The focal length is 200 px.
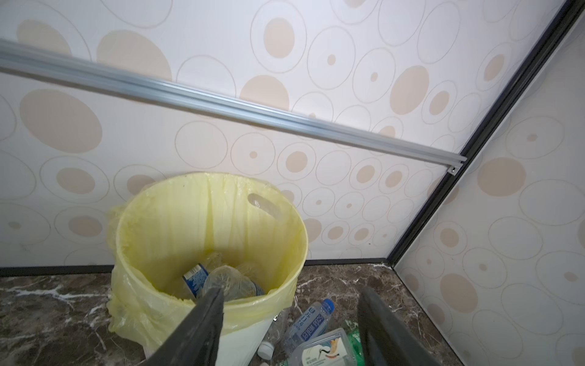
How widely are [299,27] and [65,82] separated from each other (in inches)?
15.67

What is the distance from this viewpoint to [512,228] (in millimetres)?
543

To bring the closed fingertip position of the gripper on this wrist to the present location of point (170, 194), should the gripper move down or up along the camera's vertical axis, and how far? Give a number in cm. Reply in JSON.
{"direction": "up", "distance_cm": 3.2}

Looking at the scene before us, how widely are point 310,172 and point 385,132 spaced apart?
0.738 ft

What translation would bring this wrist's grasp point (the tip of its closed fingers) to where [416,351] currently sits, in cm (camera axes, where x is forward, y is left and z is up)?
(-3.4, -3.8, 0.4)

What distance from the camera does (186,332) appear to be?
0.220 feet

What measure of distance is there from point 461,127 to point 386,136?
0.258m

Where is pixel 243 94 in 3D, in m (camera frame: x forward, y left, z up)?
(0.407, 0.093, 0.165)

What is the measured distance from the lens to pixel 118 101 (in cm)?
36.1

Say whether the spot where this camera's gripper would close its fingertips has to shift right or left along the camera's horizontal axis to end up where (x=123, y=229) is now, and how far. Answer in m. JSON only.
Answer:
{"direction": "left", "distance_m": 0.201}

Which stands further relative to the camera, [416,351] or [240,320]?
[240,320]

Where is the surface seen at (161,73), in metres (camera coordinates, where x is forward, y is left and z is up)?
(0.356, 0.225, 0.178)

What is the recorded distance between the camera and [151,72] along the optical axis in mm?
352

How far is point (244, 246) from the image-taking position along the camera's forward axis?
48.1 cm

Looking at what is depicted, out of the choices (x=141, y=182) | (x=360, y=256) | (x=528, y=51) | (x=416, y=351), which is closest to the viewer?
(x=416, y=351)

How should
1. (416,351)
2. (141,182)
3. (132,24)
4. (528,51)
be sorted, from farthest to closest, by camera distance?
(528,51) > (141,182) > (132,24) > (416,351)

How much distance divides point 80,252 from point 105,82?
15.73 inches

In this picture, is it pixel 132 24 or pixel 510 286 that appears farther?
pixel 510 286

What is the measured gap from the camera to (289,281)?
9.96 inches

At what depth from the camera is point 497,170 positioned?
0.587 m

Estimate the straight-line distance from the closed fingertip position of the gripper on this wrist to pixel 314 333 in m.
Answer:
0.445

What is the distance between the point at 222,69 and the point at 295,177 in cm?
28.6

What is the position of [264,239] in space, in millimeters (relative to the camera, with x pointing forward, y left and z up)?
(452, 57, -117)

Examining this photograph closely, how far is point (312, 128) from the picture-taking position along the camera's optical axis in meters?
0.450

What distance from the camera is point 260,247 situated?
462mm

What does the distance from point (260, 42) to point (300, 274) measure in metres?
0.580

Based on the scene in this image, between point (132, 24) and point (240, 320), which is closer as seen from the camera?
point (240, 320)
